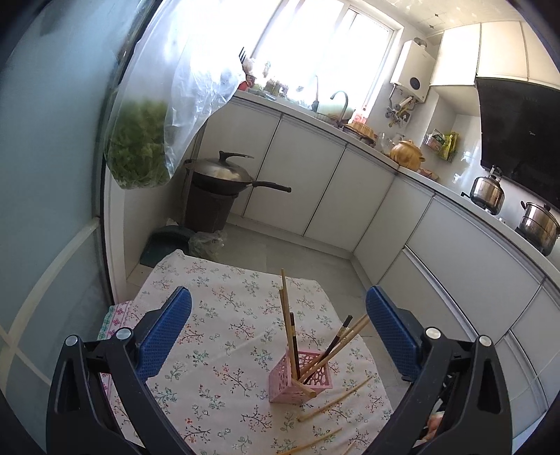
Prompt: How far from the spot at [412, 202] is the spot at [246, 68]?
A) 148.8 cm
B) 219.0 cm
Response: A

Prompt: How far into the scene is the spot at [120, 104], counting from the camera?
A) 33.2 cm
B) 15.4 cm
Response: B

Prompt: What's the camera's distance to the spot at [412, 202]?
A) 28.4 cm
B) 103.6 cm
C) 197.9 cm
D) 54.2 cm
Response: B

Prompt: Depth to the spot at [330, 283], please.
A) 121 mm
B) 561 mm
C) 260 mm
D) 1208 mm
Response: D

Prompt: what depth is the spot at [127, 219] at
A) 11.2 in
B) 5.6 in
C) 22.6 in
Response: C

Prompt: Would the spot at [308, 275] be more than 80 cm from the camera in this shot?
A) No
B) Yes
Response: B

